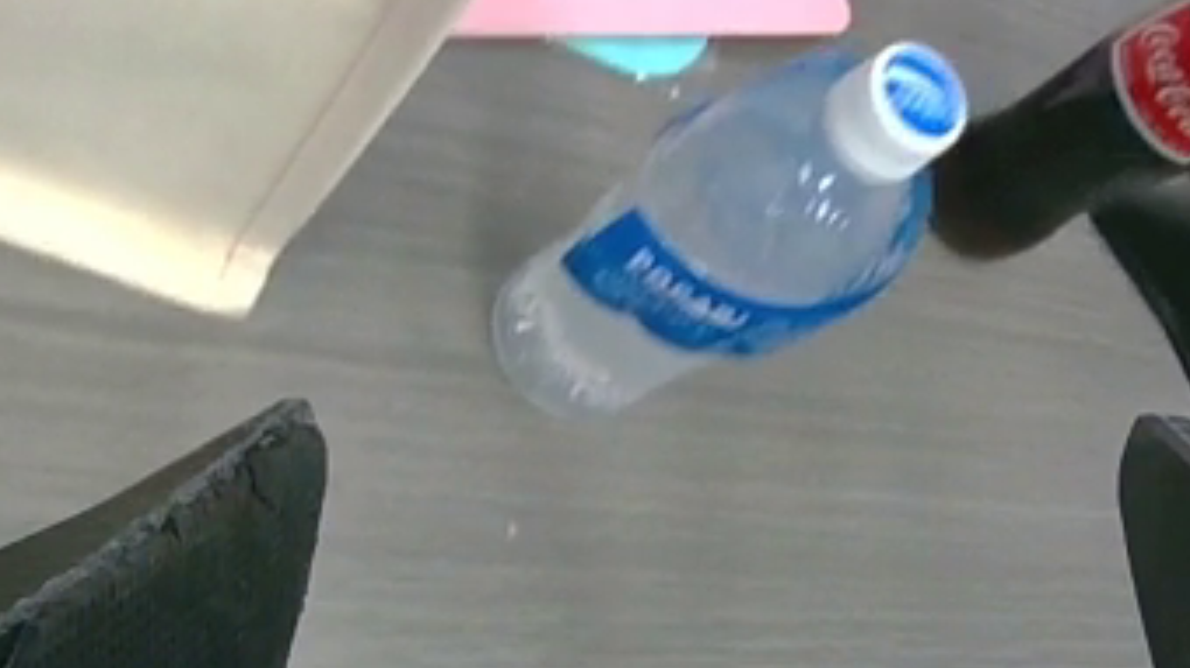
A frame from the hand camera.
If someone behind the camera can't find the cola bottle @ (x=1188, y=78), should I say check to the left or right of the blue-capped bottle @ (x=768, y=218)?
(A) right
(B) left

A

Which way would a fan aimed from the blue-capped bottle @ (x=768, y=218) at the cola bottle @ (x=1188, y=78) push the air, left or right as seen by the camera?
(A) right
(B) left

A

